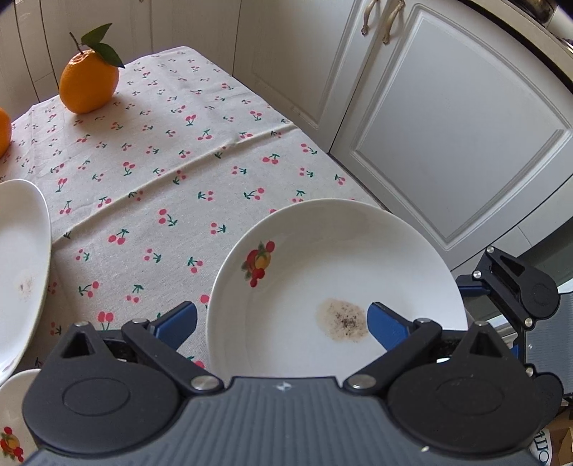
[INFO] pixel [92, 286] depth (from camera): 0.16 m
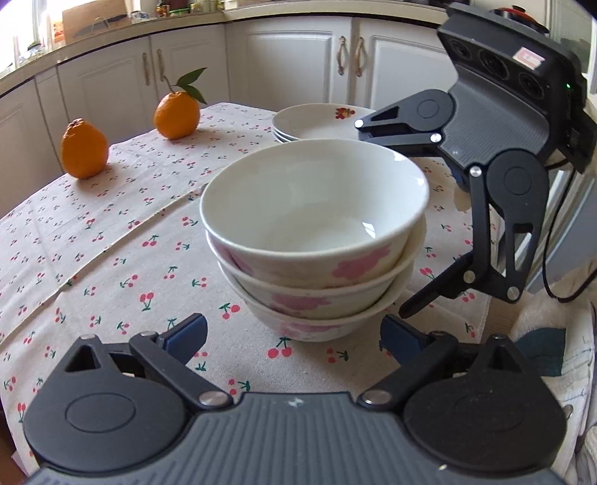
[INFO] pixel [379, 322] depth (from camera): 0.18 m
